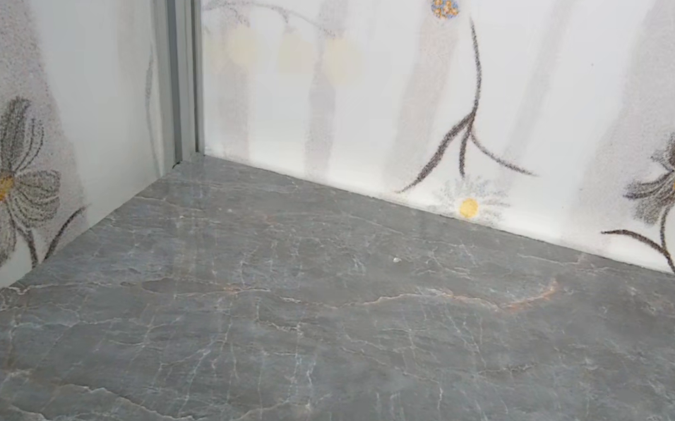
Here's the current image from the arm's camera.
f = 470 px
The spot at column 486, row 176 and the spot at column 494, row 324: which of them is farther from the lens? Reply in plain English.

It would be the spot at column 486, row 176.

Please compute the straight-line distance between the spot at column 494, row 202 and the spot at column 494, row 324. Roughly is fine. Reply in plain English.

About 19 centimeters apart.

Give the depth of the spot at column 494, row 202 relative to the camera. Roughly is fine. Reply in plain English.

Approximately 49 centimeters.

The spot at column 402, row 96 is how far from the spot at column 486, row 176? Roughly is fine. Reply in plain English.

The distance is about 12 centimeters.

depth of the spot at column 174, row 151
Roughly is fine. Reply in plain English.

52 centimeters, roughly.

From where the camera sits, does the spot at column 386, row 391 lie nearer than the spot at column 402, row 96?

yep

